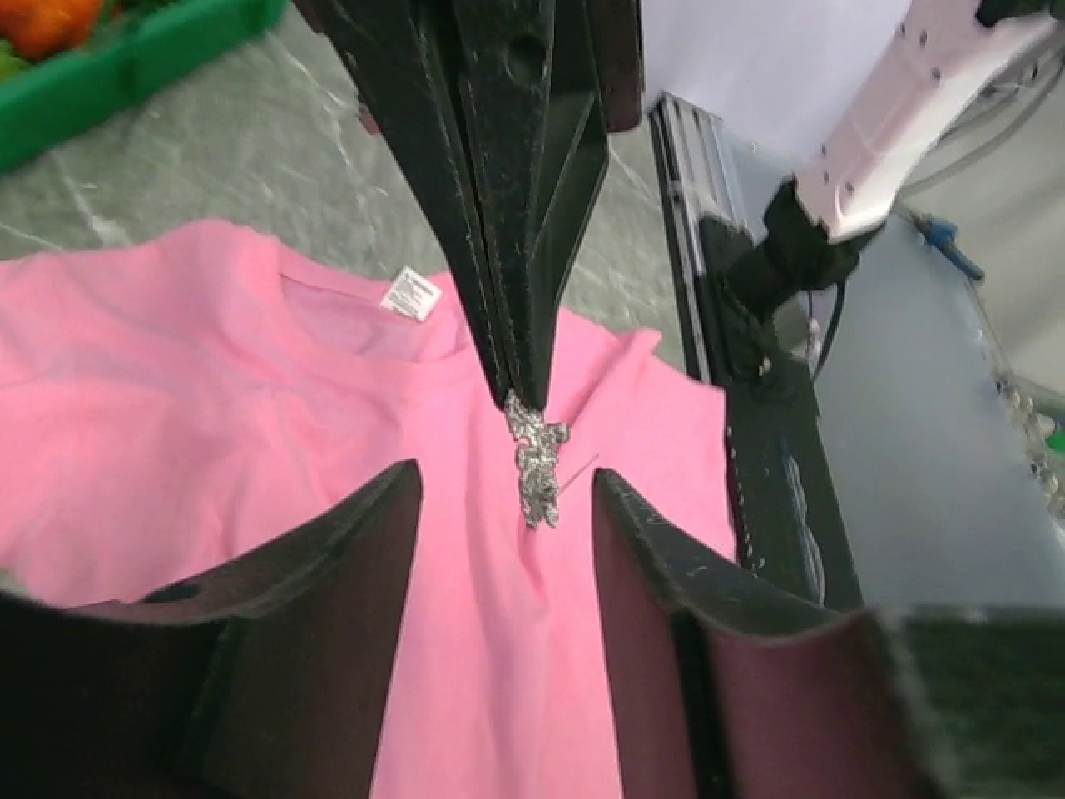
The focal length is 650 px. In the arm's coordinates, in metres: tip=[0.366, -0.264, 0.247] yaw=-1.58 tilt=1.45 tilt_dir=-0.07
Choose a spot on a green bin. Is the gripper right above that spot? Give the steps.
Green bin: at (64, 95)
Where the gripper would land: (325, 653)
Gap right in the image ≈ -0.195 m
Gap up in the image ≈ 0.262 m
Image right, in the arm's axes = (cos(yaw), sin(yaw)) = (cos(-1.58), sin(-1.58)) = (-0.009, -1.000)
Image up, in the arm's axes = (-sin(yaw), cos(yaw)) = (1.000, -0.009)
Move = gap right × image right + gap up × image up = -0.195 × (-0.009, -1.000) + 0.262 × (1.000, -0.009) = (0.264, 0.193) m
Goal = tip + move = (0.366, -0.264) + (0.264, 0.193) = (0.630, -0.071) m
Length of the move = √(0.264² + 0.193²) = 0.327 m
Lined up (within 0.02 m)? 0.327 ≥ 0.02, so no
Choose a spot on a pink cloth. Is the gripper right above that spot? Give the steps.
Pink cloth: at (205, 383)
Where the gripper would land: (325, 653)
Gap right in the image ≈ -0.088 m
Gap up in the image ≈ 0.132 m
Image right, in the arm's axes = (cos(yaw), sin(yaw)) = (cos(-1.58), sin(-1.58)) = (-0.009, -1.000)
Image up, in the arm's axes = (-sin(yaw), cos(yaw)) = (1.000, -0.009)
Move = gap right × image right + gap up × image up = -0.088 × (-0.009, -1.000) + 0.132 × (1.000, -0.009) = (0.133, 0.087) m
Goal = tip + move = (0.366, -0.264) + (0.133, 0.087) = (0.499, -0.177) m
Length of the move = √(0.133² + 0.087²) = 0.159 m
Lined up (within 0.02 m)? 0.159 ≥ 0.02, so no
